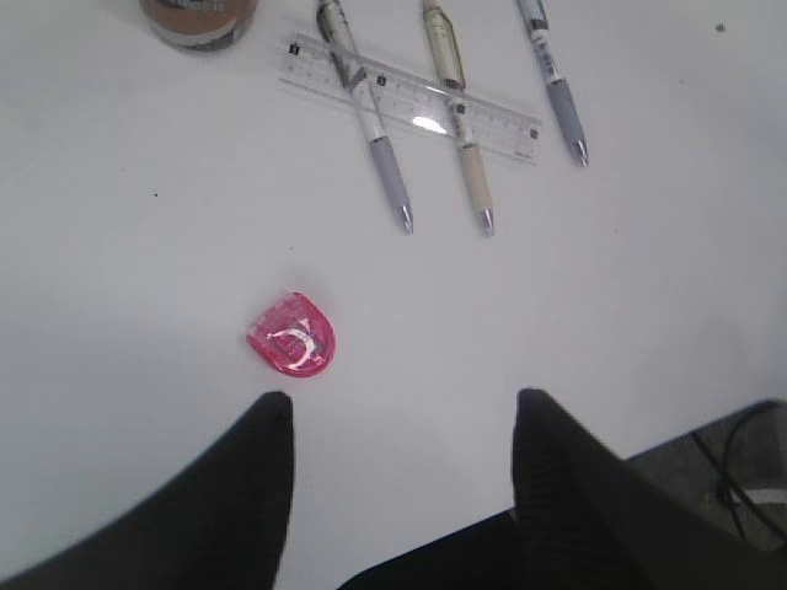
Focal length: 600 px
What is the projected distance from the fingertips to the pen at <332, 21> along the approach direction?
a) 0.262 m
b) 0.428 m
a

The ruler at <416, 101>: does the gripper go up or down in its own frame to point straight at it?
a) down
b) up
b

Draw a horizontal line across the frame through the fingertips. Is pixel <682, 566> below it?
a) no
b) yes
b

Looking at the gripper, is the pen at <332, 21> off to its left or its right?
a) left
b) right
a

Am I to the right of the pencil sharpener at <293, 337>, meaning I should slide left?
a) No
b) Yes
b

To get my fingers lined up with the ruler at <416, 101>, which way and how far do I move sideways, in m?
0.008 m right

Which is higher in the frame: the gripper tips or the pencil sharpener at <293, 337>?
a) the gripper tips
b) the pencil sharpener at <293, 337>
b

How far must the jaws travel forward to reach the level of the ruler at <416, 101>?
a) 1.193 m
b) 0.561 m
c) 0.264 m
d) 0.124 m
c

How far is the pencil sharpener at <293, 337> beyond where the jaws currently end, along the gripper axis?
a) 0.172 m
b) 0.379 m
a

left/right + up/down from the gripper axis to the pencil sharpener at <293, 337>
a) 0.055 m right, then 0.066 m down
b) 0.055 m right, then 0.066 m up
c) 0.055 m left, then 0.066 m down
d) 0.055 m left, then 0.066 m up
c

